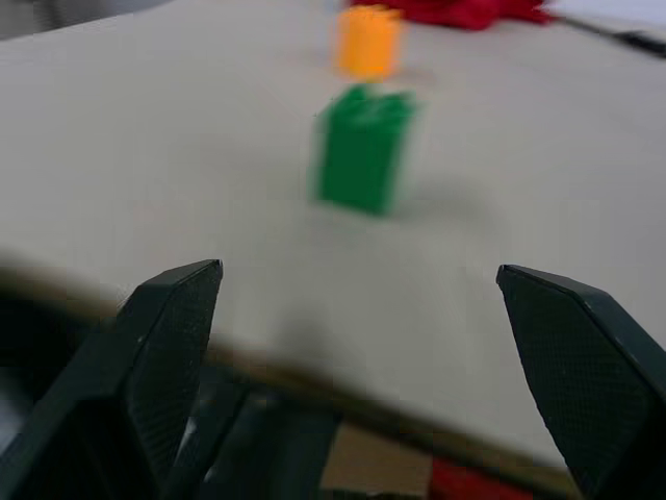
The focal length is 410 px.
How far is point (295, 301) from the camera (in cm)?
13.4
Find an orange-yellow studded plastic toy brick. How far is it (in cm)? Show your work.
Location: (368, 26)
Endpoints: (339, 40), (397, 44)
Apparent size = √((397 - 339)² + (44 - 40)²) = 58 px
Real size ≈ 4.3 cm
Distance = focal length × real size / apparent size = 410 × 4.3 / 58 = 30.4 cm
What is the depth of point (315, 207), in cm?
16.9
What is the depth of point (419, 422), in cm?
10.9
